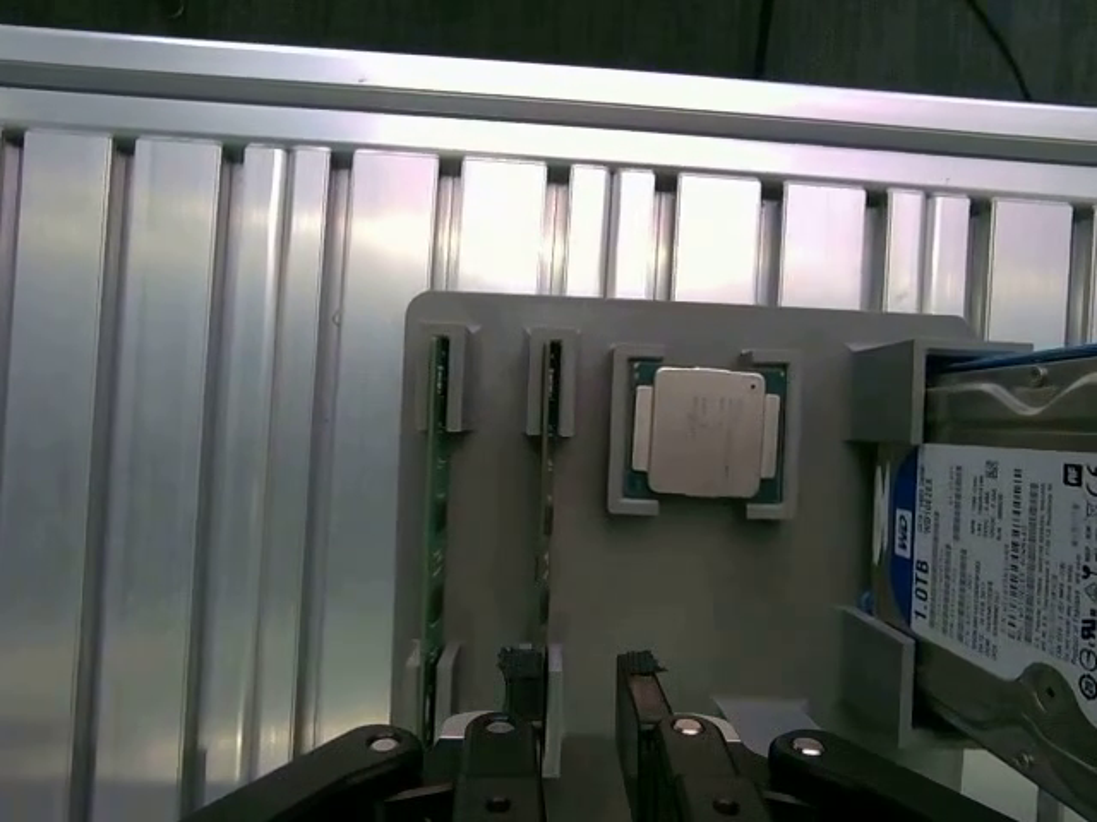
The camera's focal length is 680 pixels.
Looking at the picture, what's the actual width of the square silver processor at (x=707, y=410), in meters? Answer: Around 0.038 m across.
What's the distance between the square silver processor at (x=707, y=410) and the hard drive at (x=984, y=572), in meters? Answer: Roughly 0.091 m in a straight line.
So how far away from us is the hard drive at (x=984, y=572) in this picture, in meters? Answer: The depth is 0.178 m.
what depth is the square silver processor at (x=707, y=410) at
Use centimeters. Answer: About 22.7 cm from the camera.
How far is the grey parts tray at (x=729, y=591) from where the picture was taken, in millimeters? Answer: It's about 240 mm away.
